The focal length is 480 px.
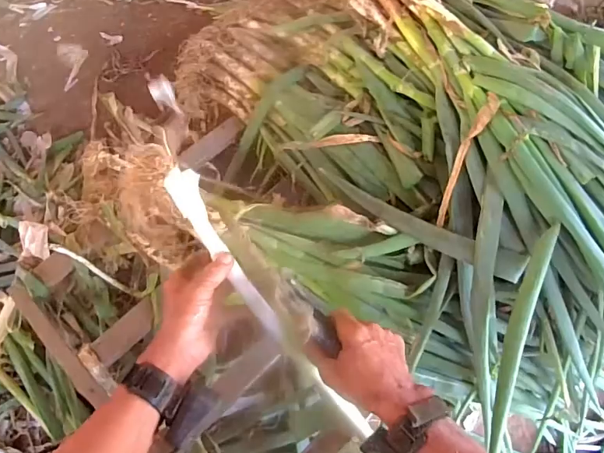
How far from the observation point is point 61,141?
4.049ft

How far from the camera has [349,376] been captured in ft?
1.56

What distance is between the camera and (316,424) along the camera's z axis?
62.6cm

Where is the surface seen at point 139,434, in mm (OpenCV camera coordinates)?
(-153, 204, 415)

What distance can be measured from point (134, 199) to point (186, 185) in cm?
8.2

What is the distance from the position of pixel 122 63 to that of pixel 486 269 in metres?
1.31

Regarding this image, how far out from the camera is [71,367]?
615 millimetres

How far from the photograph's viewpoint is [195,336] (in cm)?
48.4

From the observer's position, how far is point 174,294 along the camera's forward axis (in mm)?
505

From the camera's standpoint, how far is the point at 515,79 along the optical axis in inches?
23.58

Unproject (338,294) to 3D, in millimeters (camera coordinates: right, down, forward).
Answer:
(52, 97, 682)

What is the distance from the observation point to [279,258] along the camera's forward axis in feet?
2.32

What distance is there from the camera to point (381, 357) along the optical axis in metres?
0.48

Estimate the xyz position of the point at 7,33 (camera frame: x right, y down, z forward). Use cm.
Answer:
(-109.6, -71.1, 143.5)
